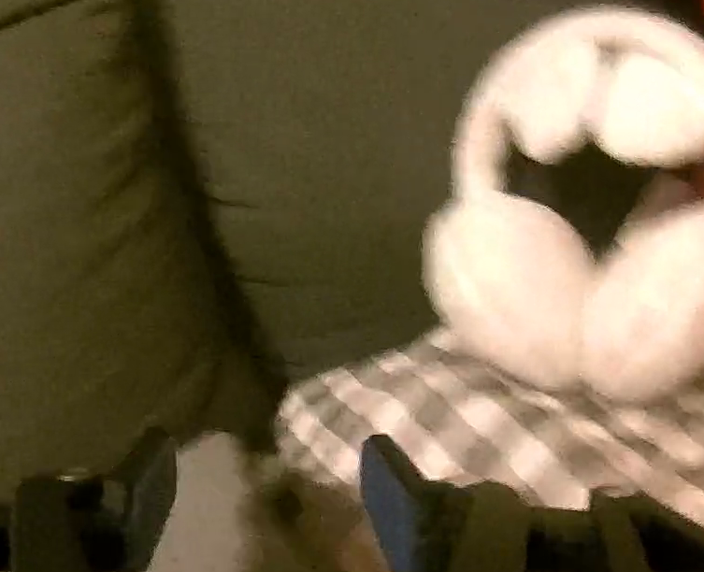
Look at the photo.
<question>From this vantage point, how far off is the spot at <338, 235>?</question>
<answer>15.2 inches.</answer>
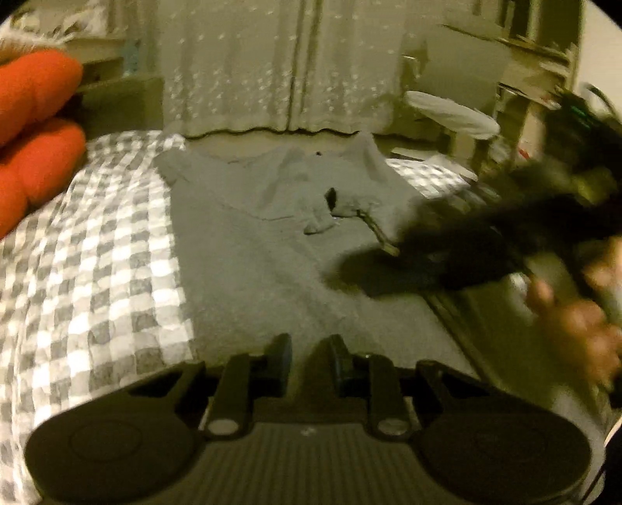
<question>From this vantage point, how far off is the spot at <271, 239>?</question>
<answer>8.8 inches.</answer>
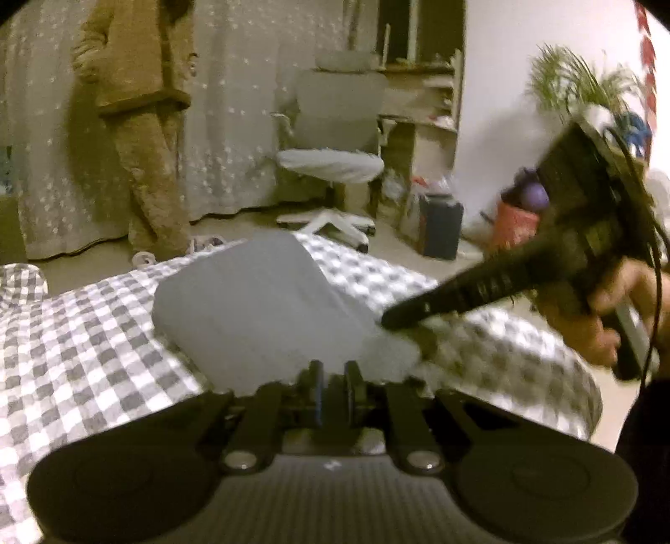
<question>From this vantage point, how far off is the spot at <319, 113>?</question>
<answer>57.7 inches.</answer>
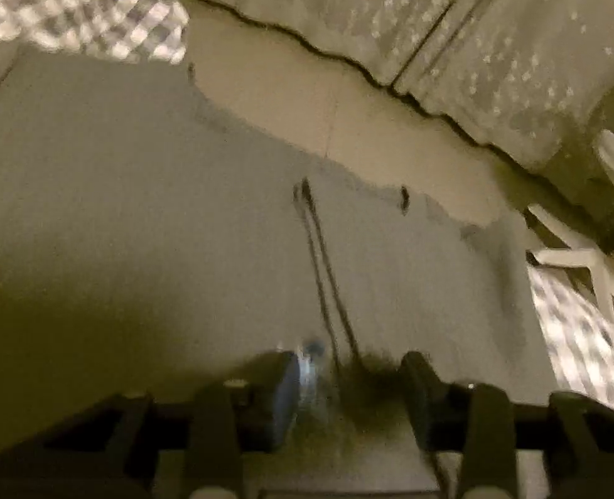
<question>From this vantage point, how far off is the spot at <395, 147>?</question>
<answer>55.2 inches.</answer>
